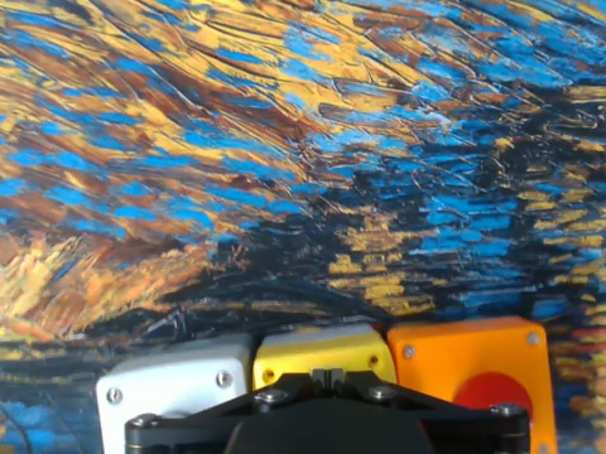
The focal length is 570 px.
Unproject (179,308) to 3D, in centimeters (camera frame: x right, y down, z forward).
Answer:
(-7.4, 4.9, 35.0)

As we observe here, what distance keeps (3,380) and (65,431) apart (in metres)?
0.047

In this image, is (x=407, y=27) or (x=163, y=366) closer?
(x=163, y=366)

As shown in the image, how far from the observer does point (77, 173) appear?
0.351 metres

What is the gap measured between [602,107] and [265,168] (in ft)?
0.707

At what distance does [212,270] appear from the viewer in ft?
1.149

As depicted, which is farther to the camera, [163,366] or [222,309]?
[222,309]

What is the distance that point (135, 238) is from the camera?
35.1 cm

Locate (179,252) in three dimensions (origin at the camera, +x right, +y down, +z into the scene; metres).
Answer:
(-0.074, 0.016, 0.350)

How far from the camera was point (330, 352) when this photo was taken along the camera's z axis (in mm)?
292

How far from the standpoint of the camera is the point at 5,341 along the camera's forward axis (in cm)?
35.0

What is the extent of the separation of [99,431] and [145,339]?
0.060 metres

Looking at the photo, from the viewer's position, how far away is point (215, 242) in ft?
1.150

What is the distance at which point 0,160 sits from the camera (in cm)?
35.1

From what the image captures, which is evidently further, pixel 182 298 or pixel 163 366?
pixel 182 298

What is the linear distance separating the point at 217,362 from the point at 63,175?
156 millimetres

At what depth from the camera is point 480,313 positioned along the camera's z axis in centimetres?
34.9

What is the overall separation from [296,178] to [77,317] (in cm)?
15.4

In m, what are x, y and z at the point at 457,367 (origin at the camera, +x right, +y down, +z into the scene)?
(0.078, 0.071, 0.285)

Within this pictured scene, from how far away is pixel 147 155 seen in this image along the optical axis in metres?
0.351

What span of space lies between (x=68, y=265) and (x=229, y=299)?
0.318ft
